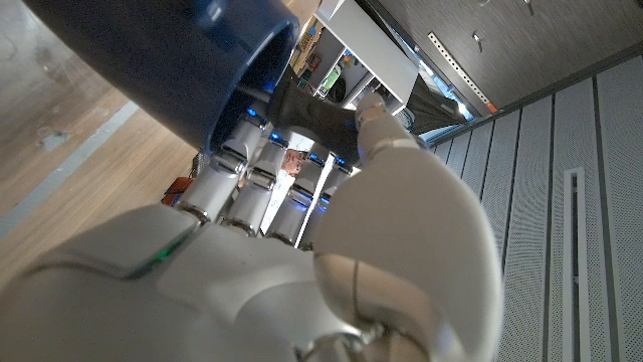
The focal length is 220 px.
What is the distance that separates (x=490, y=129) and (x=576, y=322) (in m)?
1.481

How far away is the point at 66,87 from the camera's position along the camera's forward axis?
0.144 metres

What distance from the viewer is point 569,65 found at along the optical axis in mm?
1530

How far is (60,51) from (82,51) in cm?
6.5

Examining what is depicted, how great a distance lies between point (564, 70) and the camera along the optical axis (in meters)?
1.563

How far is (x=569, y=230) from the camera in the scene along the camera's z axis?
1163 mm

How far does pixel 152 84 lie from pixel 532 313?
1645mm

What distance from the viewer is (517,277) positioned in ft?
4.060

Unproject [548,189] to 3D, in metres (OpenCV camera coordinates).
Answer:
(1.400, 0.017, 1.352)

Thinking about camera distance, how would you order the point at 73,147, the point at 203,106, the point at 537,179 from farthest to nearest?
the point at 537,179 > the point at 73,147 > the point at 203,106

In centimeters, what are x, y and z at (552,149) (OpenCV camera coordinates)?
(154.1, -22.5, 146.3)

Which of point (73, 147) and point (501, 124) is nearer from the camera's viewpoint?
point (73, 147)

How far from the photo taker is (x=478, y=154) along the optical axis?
193.6 cm

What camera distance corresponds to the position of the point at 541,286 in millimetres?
1138

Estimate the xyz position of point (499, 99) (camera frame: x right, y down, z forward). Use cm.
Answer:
(153.4, -67.8, 187.3)

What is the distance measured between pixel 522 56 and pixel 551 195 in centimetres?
95.5

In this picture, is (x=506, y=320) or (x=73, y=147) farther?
(x=506, y=320)

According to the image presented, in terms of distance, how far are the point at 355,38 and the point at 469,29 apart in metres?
0.826

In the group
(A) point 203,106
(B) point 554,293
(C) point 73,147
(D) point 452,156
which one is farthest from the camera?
(D) point 452,156

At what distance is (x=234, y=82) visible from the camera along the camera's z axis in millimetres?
86

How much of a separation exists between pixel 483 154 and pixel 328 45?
1.614m

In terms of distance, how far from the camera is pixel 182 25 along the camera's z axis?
80 mm

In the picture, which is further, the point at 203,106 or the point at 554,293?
the point at 554,293
